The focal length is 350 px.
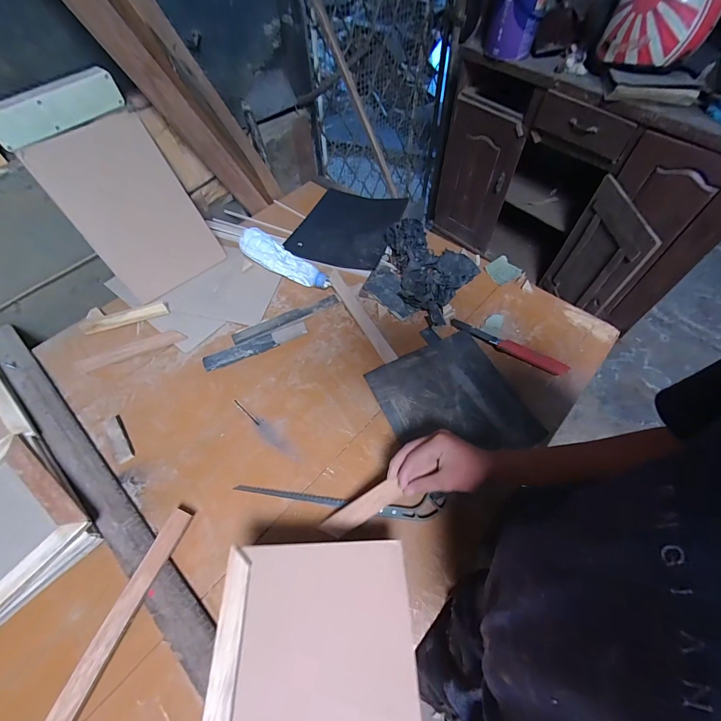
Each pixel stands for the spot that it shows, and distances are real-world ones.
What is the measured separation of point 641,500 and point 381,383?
0.460 meters

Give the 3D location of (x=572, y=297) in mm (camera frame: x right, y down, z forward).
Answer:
(777, -230, 1291)

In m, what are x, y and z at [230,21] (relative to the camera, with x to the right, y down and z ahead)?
(-0.284, -0.741, 0.773)

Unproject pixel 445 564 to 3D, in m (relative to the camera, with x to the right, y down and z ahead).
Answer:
(0.122, 0.292, 0.502)

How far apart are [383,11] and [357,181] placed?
54.1 centimetres

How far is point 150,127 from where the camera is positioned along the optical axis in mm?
716

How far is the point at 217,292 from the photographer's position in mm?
744

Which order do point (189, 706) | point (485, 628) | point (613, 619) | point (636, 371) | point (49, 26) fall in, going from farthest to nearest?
point (636, 371)
point (49, 26)
point (189, 706)
point (485, 628)
point (613, 619)

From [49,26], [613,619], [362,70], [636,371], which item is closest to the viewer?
[613,619]

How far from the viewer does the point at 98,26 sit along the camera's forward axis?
546 mm

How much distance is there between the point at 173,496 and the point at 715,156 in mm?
1428

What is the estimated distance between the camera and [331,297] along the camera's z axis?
2.438 feet

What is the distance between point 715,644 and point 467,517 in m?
0.404

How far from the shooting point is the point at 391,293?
75.6 centimetres

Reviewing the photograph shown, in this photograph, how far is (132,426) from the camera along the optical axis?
0.599m

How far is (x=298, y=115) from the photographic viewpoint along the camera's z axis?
98.6cm

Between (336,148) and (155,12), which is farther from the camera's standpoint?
(336,148)

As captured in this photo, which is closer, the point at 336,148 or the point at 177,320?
the point at 177,320

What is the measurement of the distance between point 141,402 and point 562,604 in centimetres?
65.9

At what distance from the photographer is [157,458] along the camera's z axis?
0.574m

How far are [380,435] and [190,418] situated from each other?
12.96 inches

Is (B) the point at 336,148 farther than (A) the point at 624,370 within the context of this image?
No

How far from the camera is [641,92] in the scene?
36.76 inches
